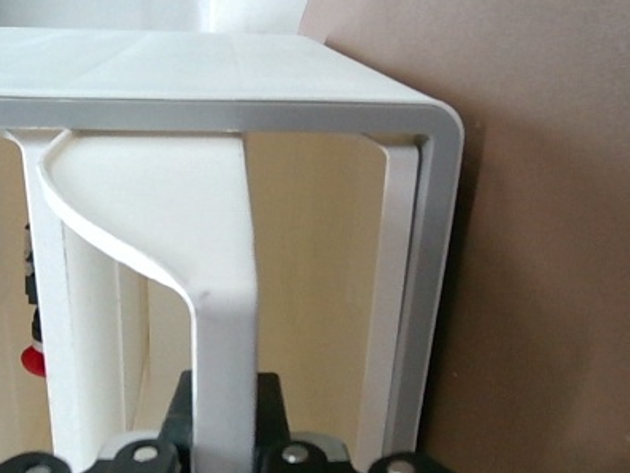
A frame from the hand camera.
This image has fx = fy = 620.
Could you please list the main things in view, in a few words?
White box-like frame with dividers, brown surface, black gripper parts, small red-and-black object
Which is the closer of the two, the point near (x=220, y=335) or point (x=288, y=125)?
The point near (x=220, y=335), by the look of it.
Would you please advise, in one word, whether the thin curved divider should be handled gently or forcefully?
Gently
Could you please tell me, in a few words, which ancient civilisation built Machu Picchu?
The Inca civilisation
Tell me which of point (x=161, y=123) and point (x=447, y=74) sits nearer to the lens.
It looks like point (x=161, y=123) is nearer.
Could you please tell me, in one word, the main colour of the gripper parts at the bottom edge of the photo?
Black
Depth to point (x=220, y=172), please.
I'd say 7.0in.
